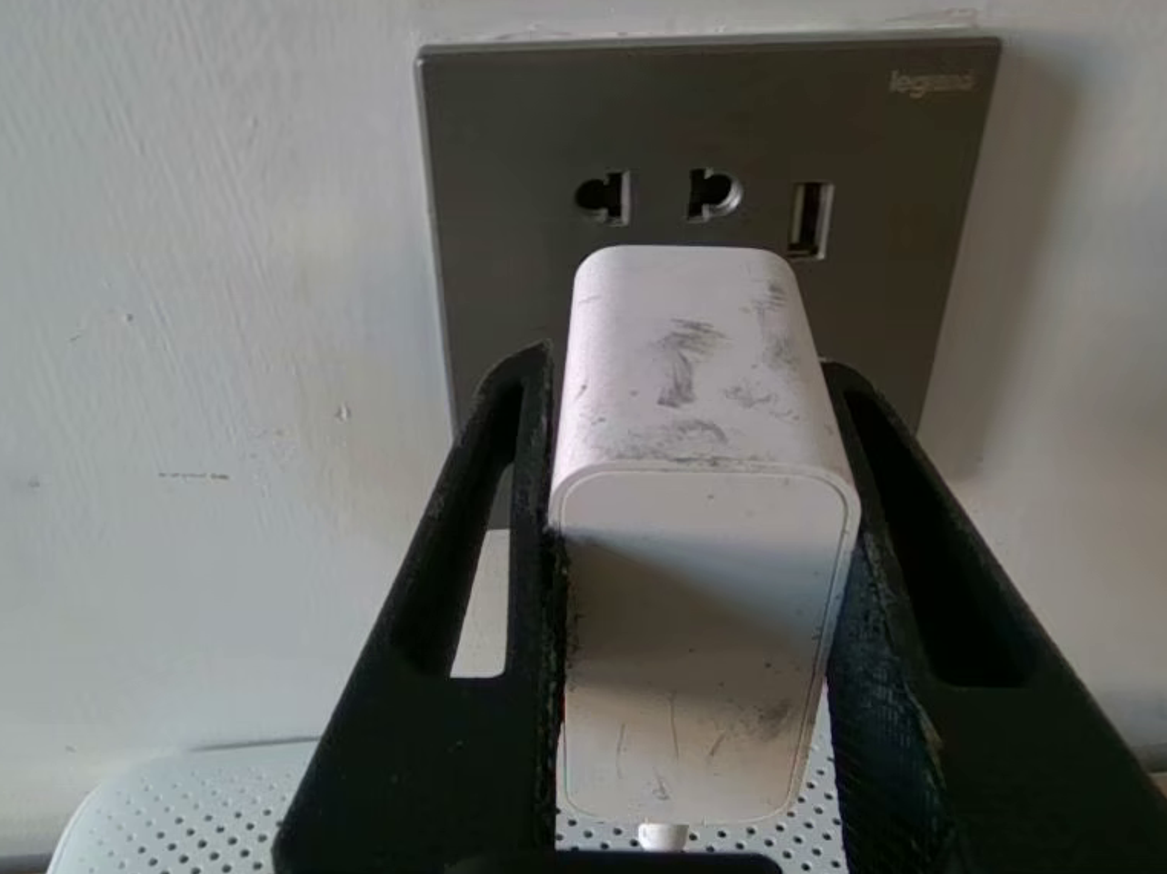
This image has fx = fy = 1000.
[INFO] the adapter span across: 1 in.
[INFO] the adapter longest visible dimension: 3 in.
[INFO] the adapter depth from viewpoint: 4 in.
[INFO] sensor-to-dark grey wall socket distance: 6 in.
